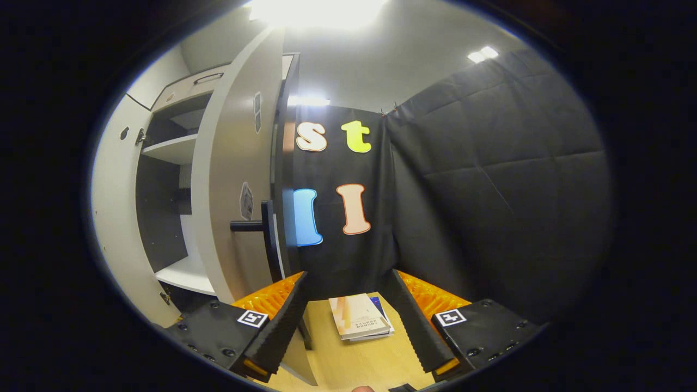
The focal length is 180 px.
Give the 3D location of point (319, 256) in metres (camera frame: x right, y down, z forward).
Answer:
(-0.146, 0.321, 0.812)

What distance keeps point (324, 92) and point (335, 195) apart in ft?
3.235

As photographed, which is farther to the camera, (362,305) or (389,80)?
(389,80)

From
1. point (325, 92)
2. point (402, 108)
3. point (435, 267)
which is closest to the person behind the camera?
point (435, 267)

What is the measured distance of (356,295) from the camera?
2.173 ft

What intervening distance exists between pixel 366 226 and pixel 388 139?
2.236 ft

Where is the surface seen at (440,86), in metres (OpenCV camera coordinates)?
(0.488, -0.691, 0.640)

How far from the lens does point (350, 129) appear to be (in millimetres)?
1031

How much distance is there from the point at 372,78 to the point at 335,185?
1185 millimetres

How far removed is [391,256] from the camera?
0.969 metres

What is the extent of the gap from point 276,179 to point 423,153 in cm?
77.5

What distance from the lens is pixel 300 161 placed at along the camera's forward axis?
2.759 ft

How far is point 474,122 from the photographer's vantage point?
0.529 meters

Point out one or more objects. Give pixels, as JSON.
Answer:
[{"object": "dark bar handle", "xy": [269, 238]}]

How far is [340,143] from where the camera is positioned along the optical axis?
976mm

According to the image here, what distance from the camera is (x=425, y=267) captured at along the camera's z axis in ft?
2.626

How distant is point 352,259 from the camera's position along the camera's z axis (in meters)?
0.898

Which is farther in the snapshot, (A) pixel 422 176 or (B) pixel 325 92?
(B) pixel 325 92
